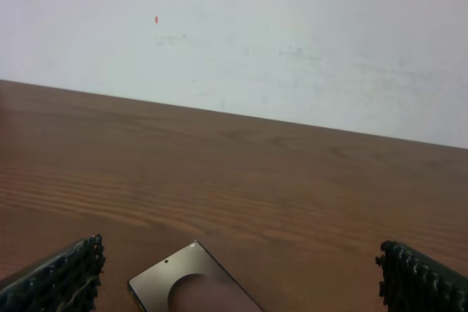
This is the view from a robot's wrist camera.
The arm's lateral step to align the jaws with the phone is 0.056 m left.
In the gripper's forward direction, the gap from the tips to the phone measures 0.107 m.
